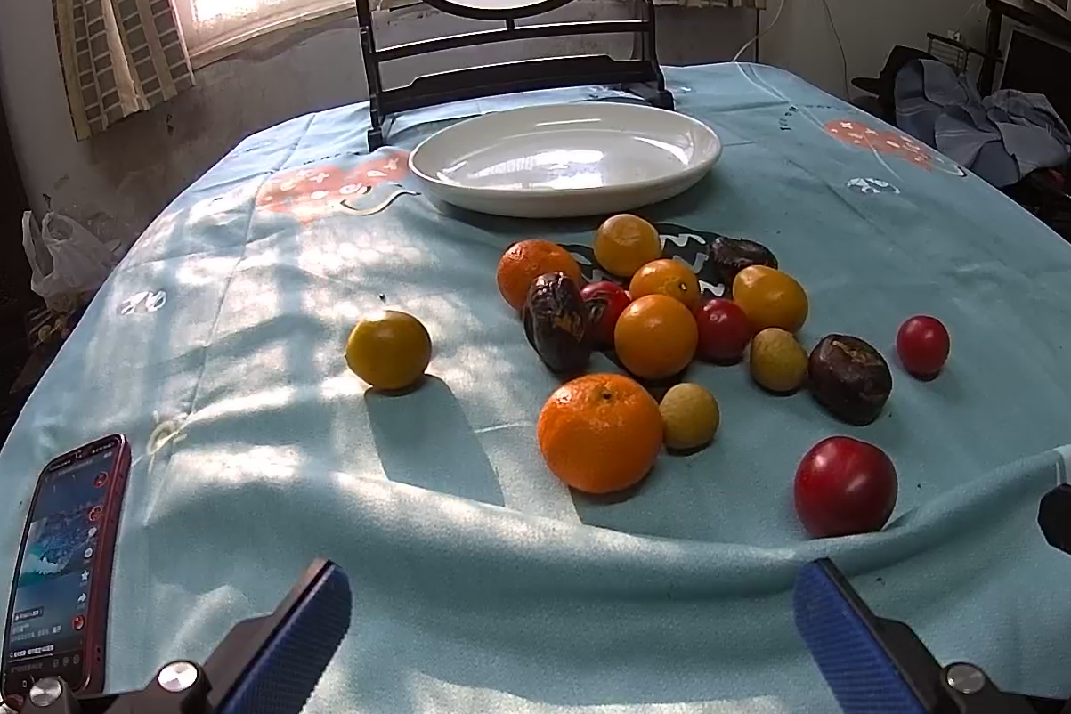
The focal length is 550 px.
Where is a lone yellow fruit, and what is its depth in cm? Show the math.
Position in the image: (388, 351)
Edges: (370, 387), (408, 312)
Apparent size = √((408 − 370)² + (387 − 312)²) = 84 px
True size ≈ 3.9 cm
Distance = focal length × true size / apparent size = 550 × 3.9 / 84 = 25.5 cm
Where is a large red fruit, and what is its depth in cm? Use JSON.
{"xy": [844, 486], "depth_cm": 16.7}
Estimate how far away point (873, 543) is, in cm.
15.9
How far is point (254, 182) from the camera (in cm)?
46.1
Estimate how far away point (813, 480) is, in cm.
17.4
